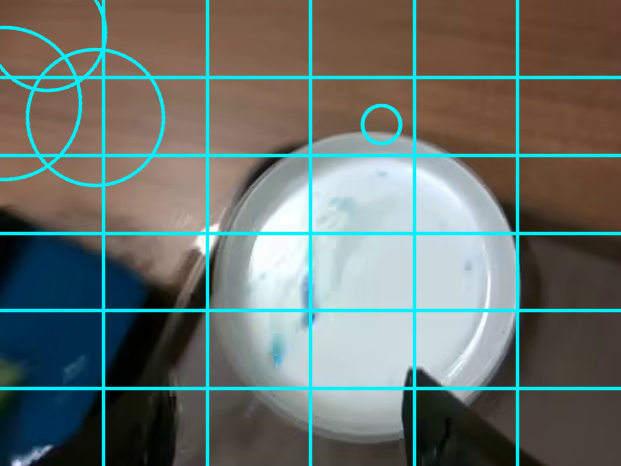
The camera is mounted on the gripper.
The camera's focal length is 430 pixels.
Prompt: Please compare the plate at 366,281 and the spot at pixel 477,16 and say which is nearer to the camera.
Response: the plate at 366,281

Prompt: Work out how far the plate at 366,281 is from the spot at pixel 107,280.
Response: 20.9 centimetres

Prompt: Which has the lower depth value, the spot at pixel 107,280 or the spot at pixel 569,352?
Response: the spot at pixel 569,352

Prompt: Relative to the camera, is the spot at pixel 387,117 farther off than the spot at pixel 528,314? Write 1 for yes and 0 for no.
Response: 1

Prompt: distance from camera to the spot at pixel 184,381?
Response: 29.9 centimetres

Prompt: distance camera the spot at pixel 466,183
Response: 27.7 centimetres

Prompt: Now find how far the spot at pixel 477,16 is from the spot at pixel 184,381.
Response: 35.1 centimetres

